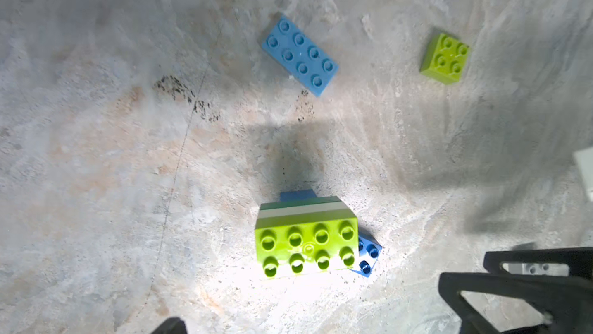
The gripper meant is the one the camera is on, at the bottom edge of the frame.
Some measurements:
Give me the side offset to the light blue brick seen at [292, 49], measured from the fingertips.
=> left by 26 mm
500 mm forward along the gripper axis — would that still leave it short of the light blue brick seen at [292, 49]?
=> nope
